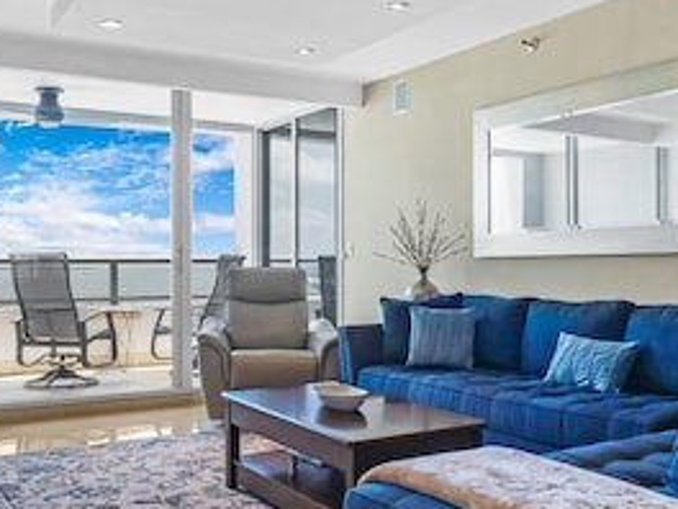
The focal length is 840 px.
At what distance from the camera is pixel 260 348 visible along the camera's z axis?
5.38 metres

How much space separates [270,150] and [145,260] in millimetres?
1708

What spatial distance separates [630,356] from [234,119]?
4.55m

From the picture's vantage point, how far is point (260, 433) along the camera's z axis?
367 centimetres

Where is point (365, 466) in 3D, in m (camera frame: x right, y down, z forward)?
(0.10, 0.78, 3.06)

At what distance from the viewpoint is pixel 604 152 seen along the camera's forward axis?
4.73m

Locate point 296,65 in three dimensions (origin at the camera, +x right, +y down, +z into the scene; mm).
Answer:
(-299, -1321, 5899)

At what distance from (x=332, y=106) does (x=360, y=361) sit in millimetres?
2732

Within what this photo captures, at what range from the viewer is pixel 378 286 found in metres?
6.63

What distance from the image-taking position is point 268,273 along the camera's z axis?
578 cm

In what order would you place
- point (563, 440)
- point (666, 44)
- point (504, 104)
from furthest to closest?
1. point (504, 104)
2. point (666, 44)
3. point (563, 440)

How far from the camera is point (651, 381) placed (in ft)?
12.8

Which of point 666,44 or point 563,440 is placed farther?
point 666,44

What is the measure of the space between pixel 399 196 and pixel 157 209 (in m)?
1.86

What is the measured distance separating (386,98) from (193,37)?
2148 millimetres

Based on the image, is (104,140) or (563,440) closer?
(563,440)

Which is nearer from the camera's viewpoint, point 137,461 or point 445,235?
point 137,461

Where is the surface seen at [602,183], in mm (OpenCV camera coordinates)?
(1480, -395, 4737)

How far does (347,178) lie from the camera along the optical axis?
7.05 metres

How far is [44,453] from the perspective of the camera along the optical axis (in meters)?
4.60

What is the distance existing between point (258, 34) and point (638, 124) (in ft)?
7.13

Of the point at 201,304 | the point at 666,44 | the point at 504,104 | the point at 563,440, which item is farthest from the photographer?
the point at 201,304

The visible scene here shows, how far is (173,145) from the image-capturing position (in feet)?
20.9
